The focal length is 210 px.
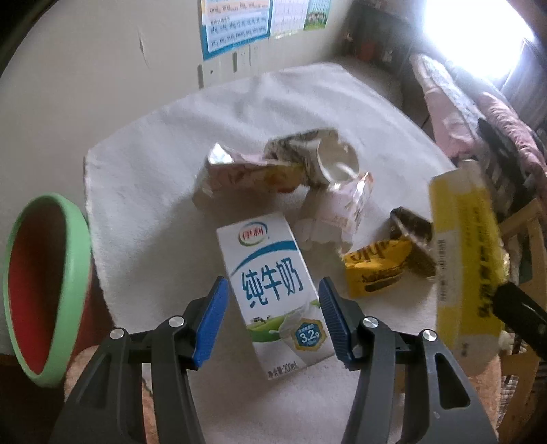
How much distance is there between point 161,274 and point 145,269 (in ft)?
0.057

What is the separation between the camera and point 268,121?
9.68 inches

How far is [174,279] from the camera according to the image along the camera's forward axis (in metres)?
0.159

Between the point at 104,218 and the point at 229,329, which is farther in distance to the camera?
the point at 104,218

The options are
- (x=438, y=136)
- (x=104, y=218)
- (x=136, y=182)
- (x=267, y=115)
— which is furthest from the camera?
(x=438, y=136)

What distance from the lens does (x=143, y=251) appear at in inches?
6.46

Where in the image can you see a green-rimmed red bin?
(44,283)

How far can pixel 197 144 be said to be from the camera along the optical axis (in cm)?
22.0

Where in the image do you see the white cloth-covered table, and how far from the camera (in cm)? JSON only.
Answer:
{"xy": [154, 164], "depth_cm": 20.4}

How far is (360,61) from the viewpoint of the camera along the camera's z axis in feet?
4.786

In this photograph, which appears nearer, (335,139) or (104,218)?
(335,139)

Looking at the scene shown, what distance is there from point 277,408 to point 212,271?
0.128 metres

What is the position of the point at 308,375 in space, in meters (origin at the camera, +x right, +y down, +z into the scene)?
(0.028, 0.115, 0.138)

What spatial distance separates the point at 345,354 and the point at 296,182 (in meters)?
0.125

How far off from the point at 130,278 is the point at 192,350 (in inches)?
5.19

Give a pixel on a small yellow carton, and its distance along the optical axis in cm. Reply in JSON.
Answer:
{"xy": [373, 266], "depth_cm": 15.3}

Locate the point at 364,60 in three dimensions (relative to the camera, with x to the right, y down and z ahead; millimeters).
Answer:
(941, -1774, 1496)

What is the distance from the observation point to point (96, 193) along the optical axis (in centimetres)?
18.2

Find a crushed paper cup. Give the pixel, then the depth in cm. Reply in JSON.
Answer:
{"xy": [318, 157], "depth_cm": 14.8}

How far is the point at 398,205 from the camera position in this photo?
0.213m

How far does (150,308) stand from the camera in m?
0.145
